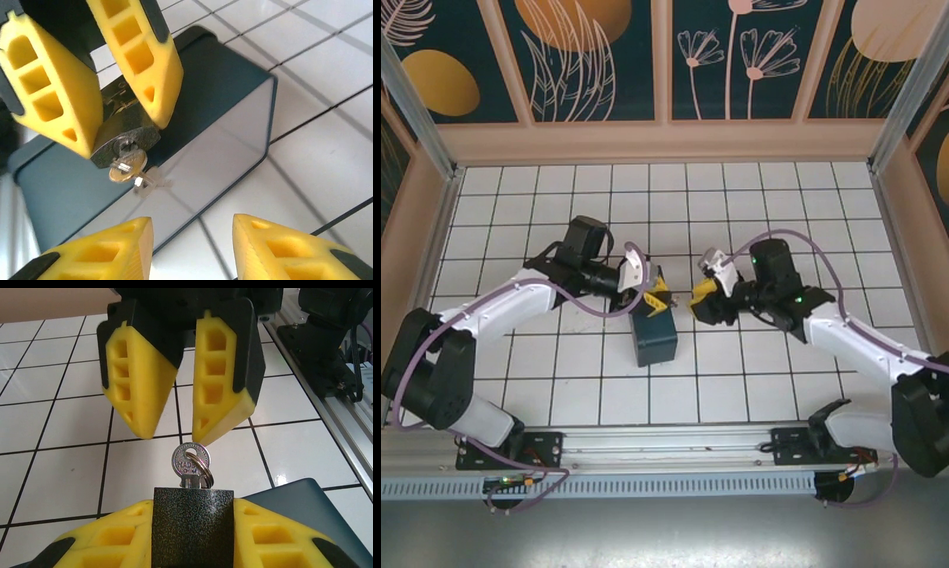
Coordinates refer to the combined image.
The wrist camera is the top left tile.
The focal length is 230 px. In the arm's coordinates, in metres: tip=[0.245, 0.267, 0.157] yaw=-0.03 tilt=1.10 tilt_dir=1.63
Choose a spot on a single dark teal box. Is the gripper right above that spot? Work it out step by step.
Single dark teal box: pixel (227, 87)
Where the gripper would land: (219, 273)
Error right in the picture: about 0.024 m
Error up in the picture: about 0.088 m
Picture right, in the arm's axes = (cos(yaw), sin(yaw)) = (cos(-0.03), sin(-0.03)) = (1.000, -0.030)
Picture up, in the arm's axes = (-sin(yaw), cos(yaw)) = (0.030, 1.000)
Move = error right * picture right + error up * picture up = 0.024 * (1.000, -0.030) + 0.088 * (0.030, 1.000) = (0.027, 0.087) m
Target = tip + move = (0.245, 0.267) + (0.027, 0.087) = (0.272, 0.354) m
Distance to move = sqrt(0.027^2 + 0.087^2) = 0.091 m
Lined up (within 0.02 m)? 0.091 >= 0.02, so no
